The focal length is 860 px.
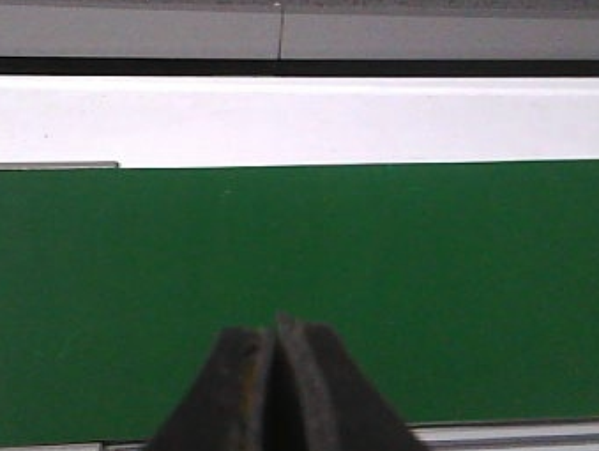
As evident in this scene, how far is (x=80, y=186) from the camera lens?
1.323 feet

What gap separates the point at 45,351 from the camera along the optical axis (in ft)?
1.099

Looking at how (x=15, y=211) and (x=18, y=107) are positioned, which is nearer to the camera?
(x=15, y=211)

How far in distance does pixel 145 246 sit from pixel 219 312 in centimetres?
4.9

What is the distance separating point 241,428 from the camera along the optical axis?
89 mm

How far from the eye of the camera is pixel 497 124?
586 mm

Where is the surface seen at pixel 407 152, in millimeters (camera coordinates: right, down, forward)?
(69, -47, 556)

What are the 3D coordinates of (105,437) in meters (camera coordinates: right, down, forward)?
(-0.069, 0.075, 0.310)

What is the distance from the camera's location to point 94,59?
0.588 m

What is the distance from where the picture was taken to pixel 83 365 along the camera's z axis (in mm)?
332

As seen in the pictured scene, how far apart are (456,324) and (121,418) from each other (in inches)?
5.54

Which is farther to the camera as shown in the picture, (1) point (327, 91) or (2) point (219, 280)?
(1) point (327, 91)

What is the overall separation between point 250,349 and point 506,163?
355 millimetres

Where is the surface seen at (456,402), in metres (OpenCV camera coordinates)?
(0.059, 0.067, 0.335)

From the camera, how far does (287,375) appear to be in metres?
0.108

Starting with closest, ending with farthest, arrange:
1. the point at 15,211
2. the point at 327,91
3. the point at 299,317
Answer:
the point at 299,317 < the point at 15,211 < the point at 327,91

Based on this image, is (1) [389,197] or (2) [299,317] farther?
(1) [389,197]

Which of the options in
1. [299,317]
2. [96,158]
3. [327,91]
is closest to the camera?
[299,317]

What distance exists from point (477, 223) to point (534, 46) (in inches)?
10.32

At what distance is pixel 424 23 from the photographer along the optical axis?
0.596 m

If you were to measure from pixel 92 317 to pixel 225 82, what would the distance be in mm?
283

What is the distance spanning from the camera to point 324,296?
0.369 meters

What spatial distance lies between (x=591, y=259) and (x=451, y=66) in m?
0.262
